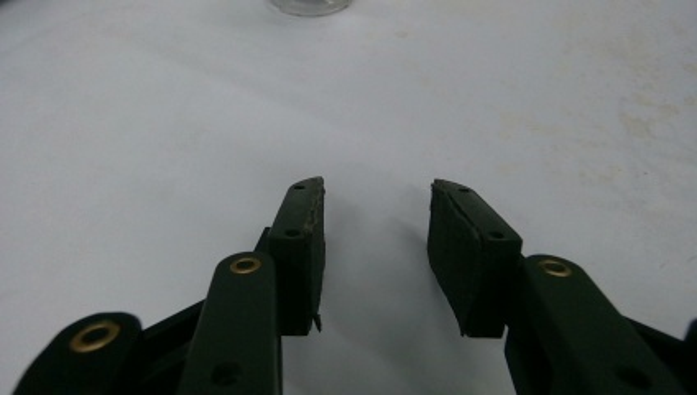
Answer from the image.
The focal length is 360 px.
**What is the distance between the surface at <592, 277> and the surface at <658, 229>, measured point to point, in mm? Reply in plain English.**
The 3D distance between the surface at <592, 277> and the surface at <658, 229> comes to 32 millimeters.

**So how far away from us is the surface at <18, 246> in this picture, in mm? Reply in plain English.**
Relative to the camera, the surface at <18, 246> sits at a depth of 111 millimeters.

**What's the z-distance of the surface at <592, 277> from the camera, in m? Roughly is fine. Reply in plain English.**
From the lens, the surface at <592, 277> is about 0.11 meters away.

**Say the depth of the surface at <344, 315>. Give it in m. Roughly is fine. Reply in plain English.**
The estimated depth of the surface at <344, 315> from the camera is 0.10 meters.

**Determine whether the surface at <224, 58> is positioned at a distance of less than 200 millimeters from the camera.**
yes

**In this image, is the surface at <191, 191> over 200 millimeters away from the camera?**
no

